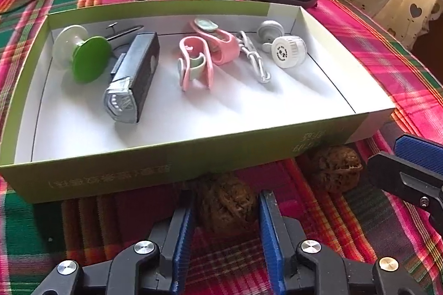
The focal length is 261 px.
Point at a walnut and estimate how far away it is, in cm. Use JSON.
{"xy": [226, 206], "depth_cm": 10.9}
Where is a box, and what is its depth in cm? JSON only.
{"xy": [99, 174], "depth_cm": 10.3}
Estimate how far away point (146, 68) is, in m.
0.155
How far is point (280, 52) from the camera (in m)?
0.211
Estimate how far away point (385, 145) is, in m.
0.188
